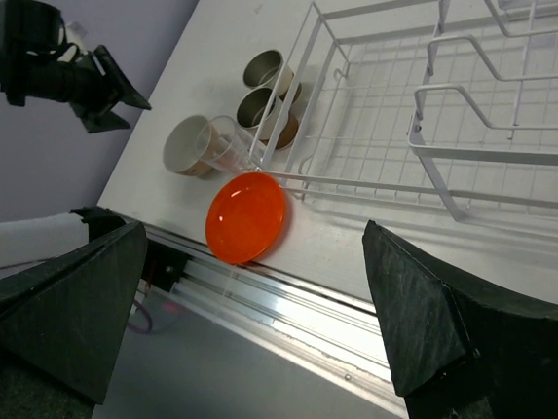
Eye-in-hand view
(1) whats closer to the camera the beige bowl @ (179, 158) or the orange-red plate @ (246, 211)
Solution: The orange-red plate.
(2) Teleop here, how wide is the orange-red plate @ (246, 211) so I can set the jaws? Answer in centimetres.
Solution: 14.8 centimetres.
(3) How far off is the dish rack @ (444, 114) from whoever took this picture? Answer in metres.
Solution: 0.511 metres.
